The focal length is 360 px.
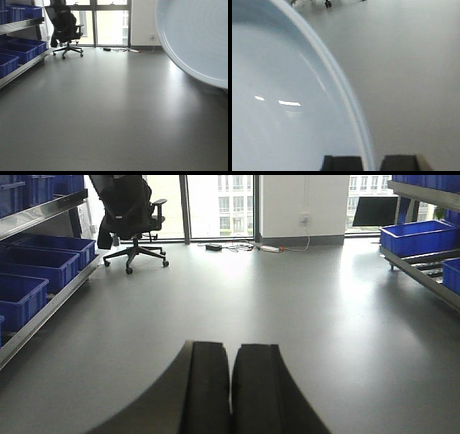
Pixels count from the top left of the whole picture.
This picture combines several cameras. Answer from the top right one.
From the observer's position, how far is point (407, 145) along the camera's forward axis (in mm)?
1588

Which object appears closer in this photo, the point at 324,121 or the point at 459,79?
the point at 324,121

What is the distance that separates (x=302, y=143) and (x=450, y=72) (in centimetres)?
201.1

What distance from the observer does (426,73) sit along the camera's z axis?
6.867 feet

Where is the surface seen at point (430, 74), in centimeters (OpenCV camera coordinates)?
(49.5, -6.5, 207.9)

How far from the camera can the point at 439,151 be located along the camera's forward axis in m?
1.524

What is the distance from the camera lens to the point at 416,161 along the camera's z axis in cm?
11.4

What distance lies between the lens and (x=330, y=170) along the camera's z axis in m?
0.106

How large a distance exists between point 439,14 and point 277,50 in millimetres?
2875

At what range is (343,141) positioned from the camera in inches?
5.63

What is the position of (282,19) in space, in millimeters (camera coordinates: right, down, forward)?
(-25, -26, 143)

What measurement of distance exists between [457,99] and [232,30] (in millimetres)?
1787

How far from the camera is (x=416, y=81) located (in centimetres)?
203.0

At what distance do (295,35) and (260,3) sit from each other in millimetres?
18

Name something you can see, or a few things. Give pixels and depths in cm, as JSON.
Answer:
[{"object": "pale bluish-white plate", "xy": [233, 139], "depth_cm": 15.7}]

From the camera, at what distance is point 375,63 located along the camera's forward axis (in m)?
2.298

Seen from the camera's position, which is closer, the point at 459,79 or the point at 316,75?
the point at 316,75

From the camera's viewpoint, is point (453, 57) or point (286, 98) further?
point (453, 57)
